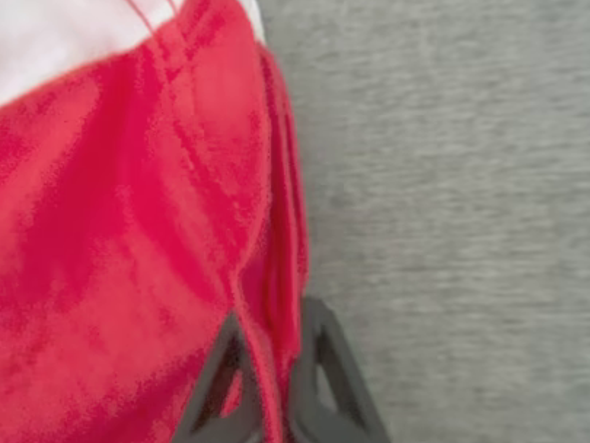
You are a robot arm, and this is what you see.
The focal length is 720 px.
Which is closer to the camera if you compare pixel column 93, row 28 and pixel column 402, row 383? Answer: Pixel column 402, row 383.
Distance of pixel column 542, row 142 relative to pixel column 83, row 334? Answer: 8 cm.
Along the viewing direction, how far away is pixel column 469, row 392? Answer: 10 cm.
how far away is pixel column 542, row 142 from the camera in this shot Answer: 11 cm.
Say the depth of pixel column 501, row 235. Answer: 11 cm.
Quick one: depth of pixel column 83, row 334? Answer: 11 cm.
